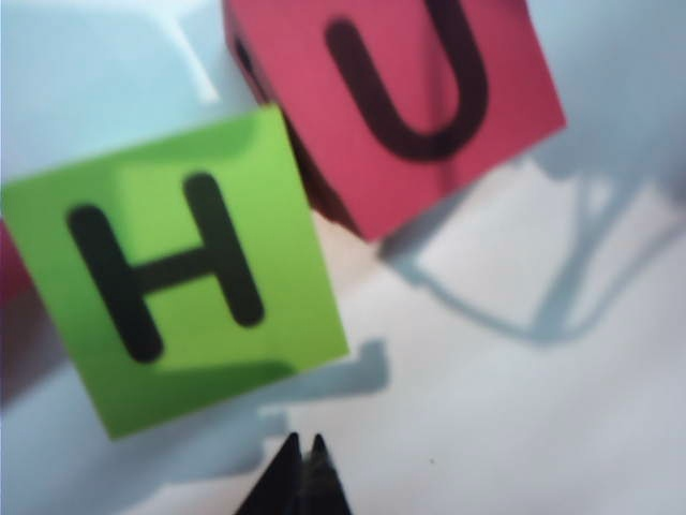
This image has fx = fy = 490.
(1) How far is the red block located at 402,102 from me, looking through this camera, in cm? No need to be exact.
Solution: 9 centimeters.
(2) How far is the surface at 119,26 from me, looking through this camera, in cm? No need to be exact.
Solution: 12 centimeters.
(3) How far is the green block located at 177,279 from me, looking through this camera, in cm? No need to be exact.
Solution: 9 centimeters.
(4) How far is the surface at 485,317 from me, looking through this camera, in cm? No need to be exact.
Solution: 17 centimeters.
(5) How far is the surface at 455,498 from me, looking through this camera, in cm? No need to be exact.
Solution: 18 centimeters.
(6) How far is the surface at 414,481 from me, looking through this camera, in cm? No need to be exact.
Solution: 17 centimeters.
